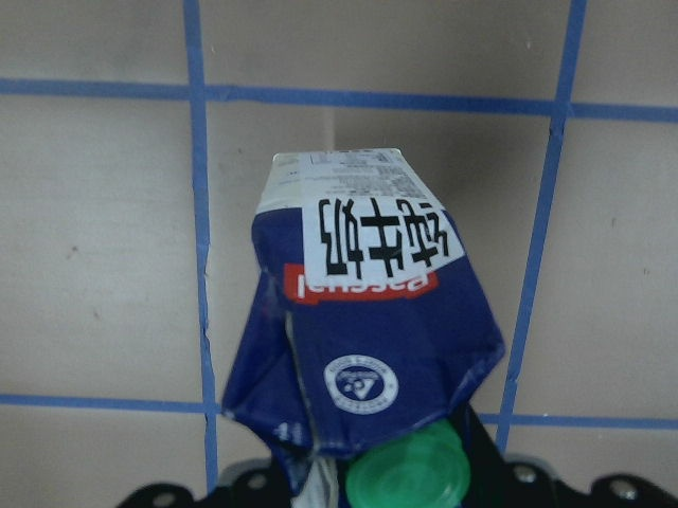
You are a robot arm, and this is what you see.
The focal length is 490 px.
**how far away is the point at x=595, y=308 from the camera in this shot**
36.6 cm.

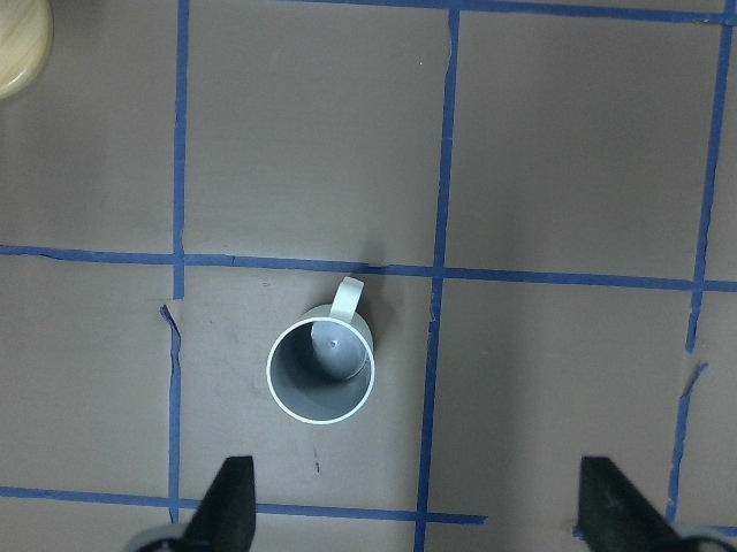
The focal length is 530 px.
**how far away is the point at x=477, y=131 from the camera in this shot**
48.1 cm.

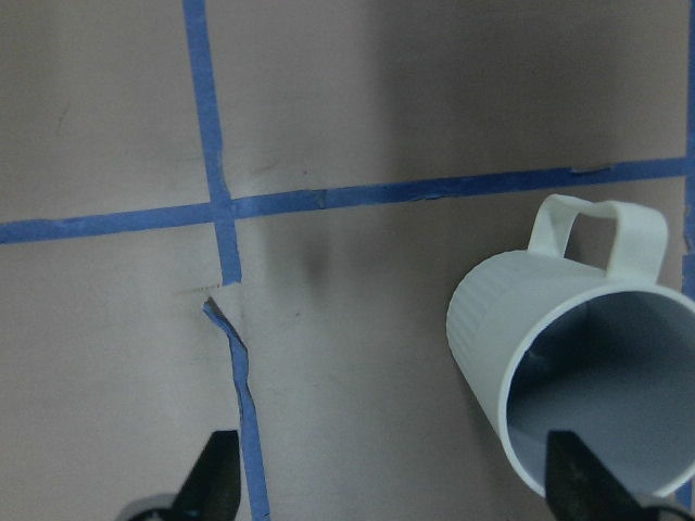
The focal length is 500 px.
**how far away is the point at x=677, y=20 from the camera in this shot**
24.3 cm.

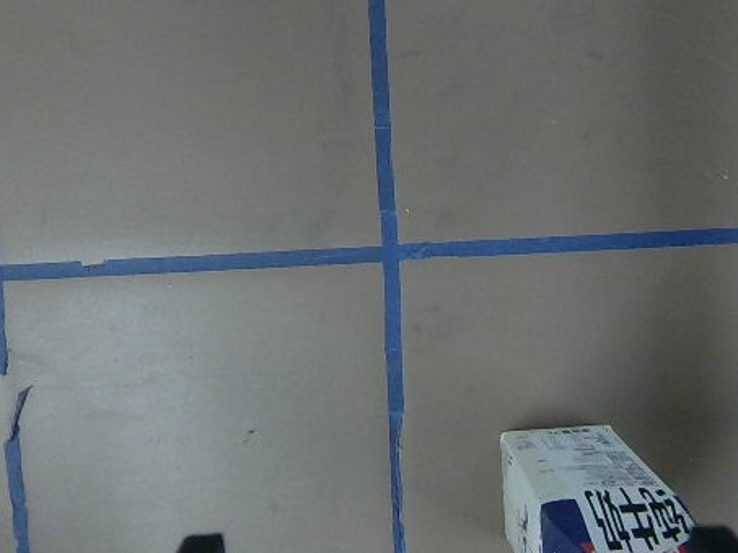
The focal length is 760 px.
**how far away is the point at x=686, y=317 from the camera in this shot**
47.4 cm.

